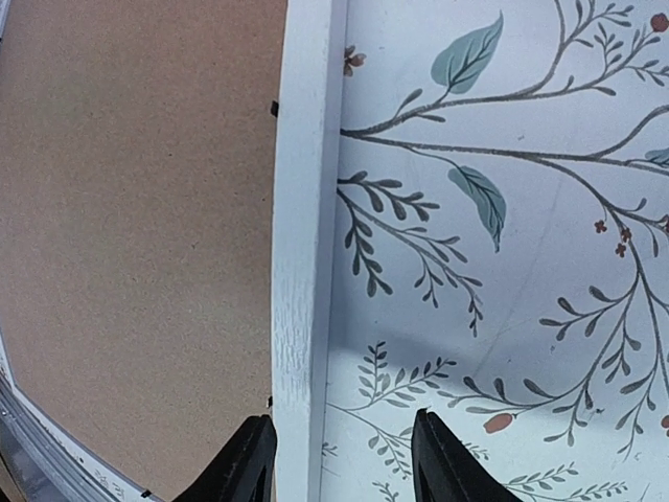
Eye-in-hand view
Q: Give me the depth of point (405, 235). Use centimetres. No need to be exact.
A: 11 centimetres
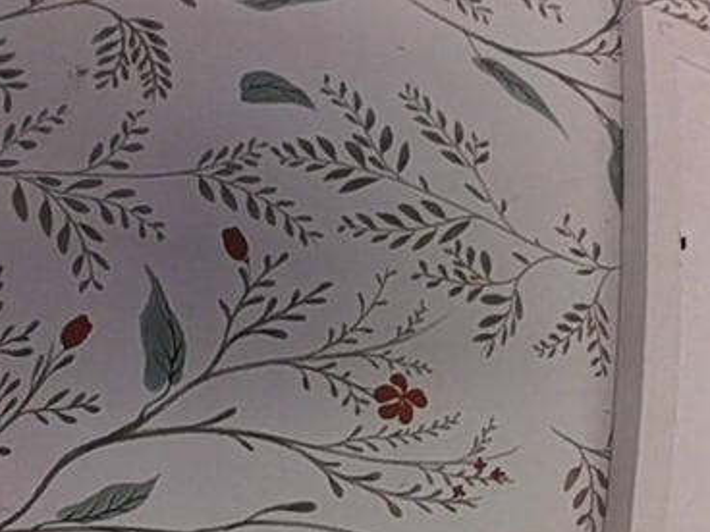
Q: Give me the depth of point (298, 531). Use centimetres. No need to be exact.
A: 17 centimetres
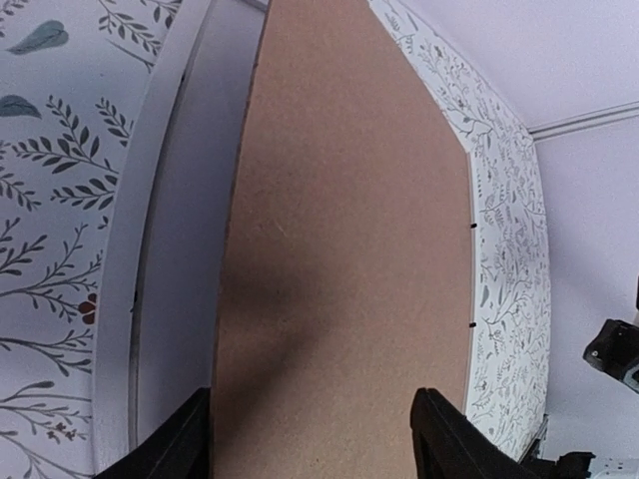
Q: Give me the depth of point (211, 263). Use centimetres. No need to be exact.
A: 16 centimetres
